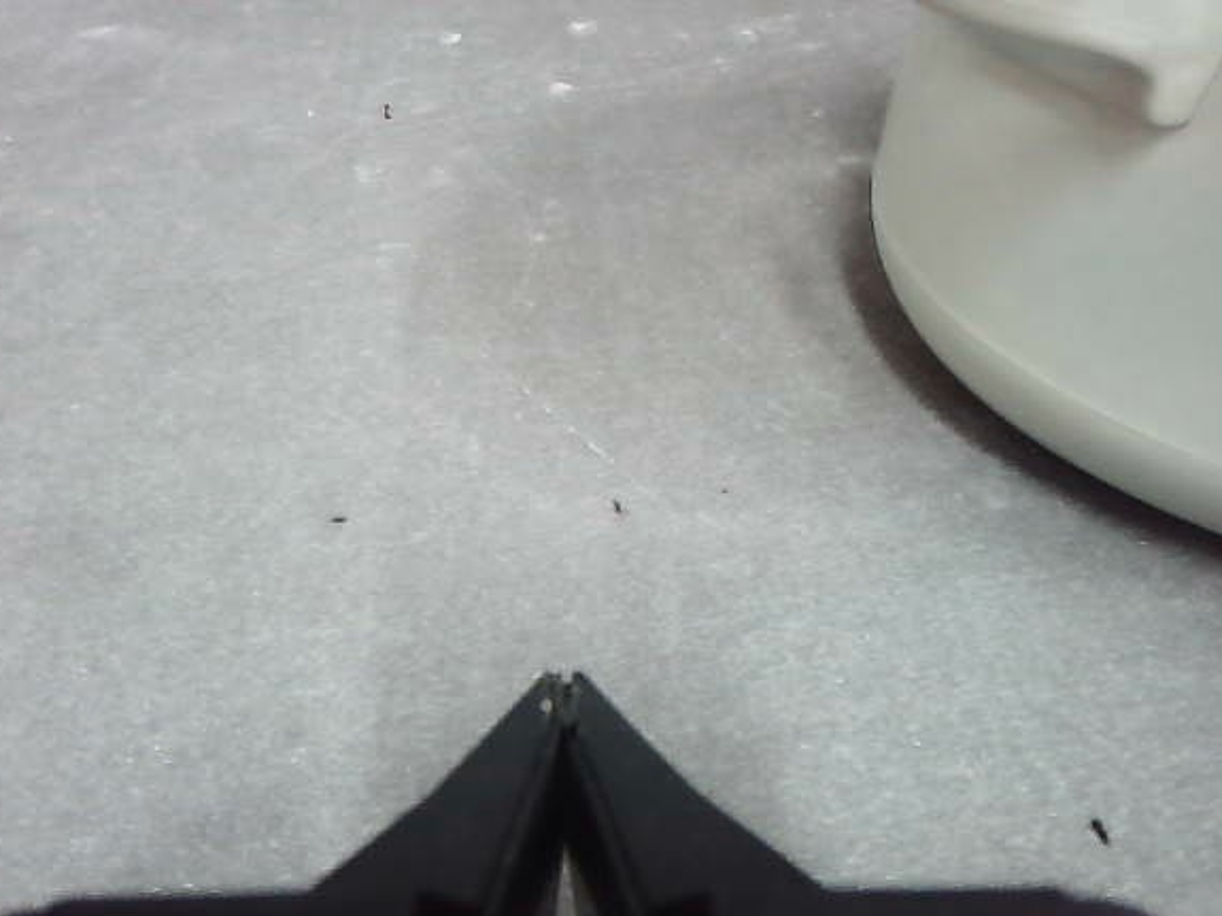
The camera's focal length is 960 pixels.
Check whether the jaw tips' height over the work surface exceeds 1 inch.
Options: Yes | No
Yes
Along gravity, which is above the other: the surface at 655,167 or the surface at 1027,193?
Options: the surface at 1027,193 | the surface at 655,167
the surface at 1027,193
